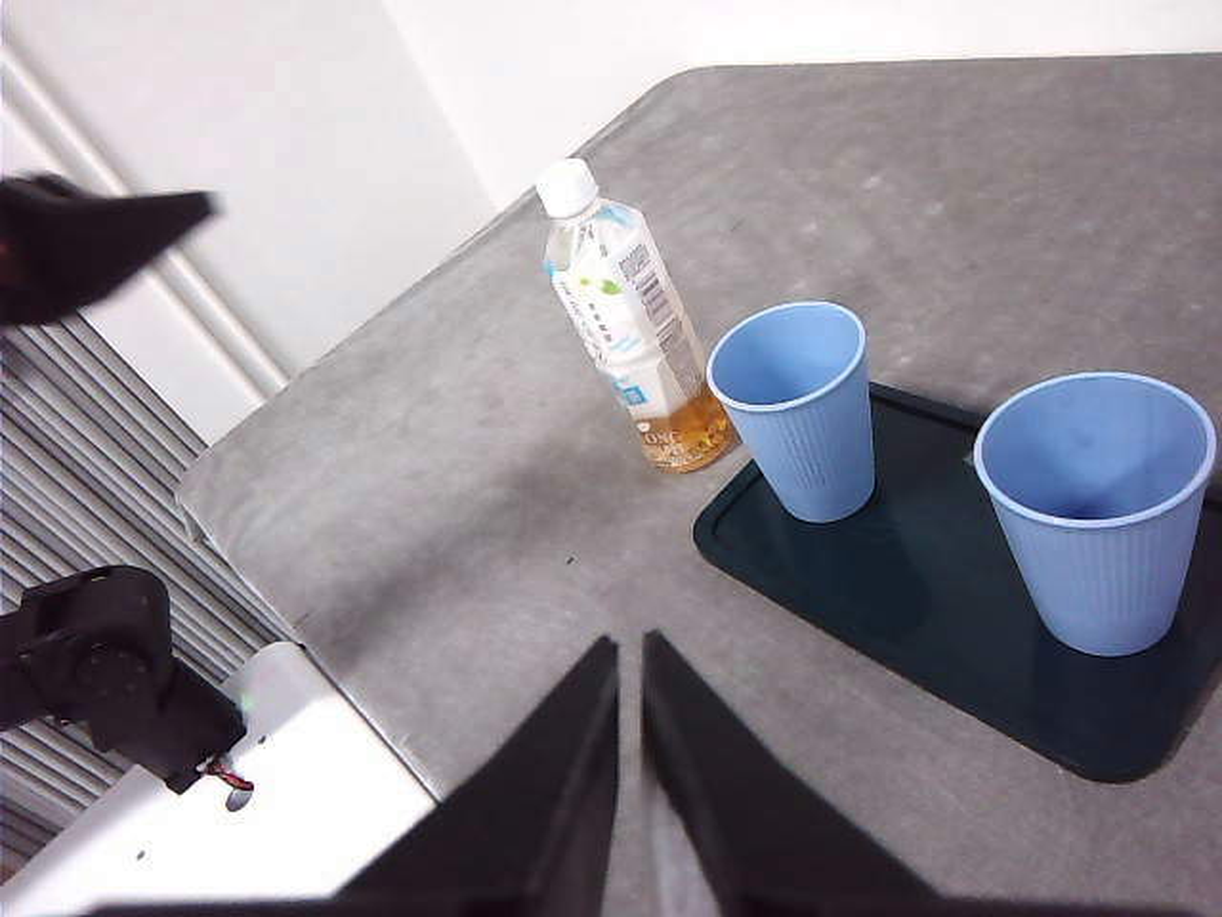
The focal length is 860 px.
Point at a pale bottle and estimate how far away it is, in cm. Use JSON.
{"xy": [631, 316], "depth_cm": 49.2}
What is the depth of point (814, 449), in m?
0.444
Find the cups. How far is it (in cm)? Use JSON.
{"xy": [797, 402], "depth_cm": 41.8}
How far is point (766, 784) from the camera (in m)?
0.082
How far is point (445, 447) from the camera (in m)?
0.696
